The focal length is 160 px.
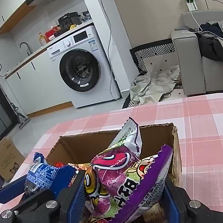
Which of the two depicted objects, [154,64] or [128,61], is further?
[154,64]

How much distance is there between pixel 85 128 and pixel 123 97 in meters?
1.297

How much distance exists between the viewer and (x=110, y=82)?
1.689m

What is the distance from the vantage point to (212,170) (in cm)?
21.1

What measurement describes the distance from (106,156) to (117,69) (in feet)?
5.238

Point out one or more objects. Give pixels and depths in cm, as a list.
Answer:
- purple candy bag [128, 188]: 8.3 cm

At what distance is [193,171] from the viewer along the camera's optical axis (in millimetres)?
225

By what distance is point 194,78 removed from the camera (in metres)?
1.162

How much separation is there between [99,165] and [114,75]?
1.628 metres

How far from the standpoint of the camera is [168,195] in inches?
3.09

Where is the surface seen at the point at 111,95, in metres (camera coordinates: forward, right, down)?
(1.733, 0.004, -0.177)

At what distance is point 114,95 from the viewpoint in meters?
1.760

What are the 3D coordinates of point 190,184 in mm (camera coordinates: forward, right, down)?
(208, 123, 110)

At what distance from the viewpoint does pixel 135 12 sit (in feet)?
5.615

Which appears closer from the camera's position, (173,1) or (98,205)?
(98,205)

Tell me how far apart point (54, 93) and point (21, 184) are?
2163mm

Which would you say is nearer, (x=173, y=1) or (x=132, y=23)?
(x=173, y=1)

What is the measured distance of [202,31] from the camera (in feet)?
3.743
